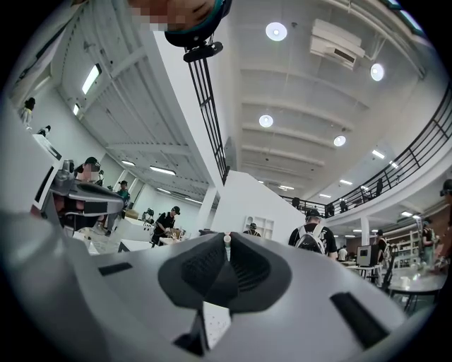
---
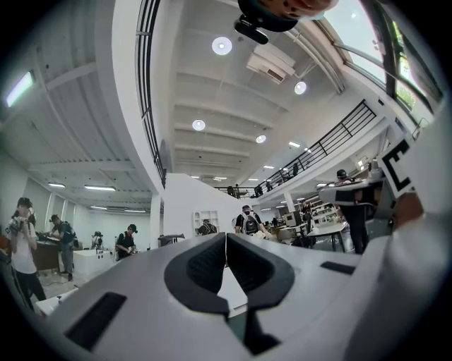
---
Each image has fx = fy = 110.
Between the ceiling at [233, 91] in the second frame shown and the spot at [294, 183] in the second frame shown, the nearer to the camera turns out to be the ceiling at [233, 91] in the second frame shown.
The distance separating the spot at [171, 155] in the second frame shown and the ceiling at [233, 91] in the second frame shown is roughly sixteen feet.
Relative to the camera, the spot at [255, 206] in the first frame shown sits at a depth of thirteen feet.
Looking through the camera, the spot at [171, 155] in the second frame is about nineteen feet away.
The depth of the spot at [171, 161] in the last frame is twenty feet.
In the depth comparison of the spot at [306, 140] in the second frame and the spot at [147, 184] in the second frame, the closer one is the spot at [147, 184] in the second frame.
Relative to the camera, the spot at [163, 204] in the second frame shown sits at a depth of fifteen feet.
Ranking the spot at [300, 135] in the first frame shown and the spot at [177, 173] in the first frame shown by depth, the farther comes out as the spot at [300, 135] in the first frame shown.
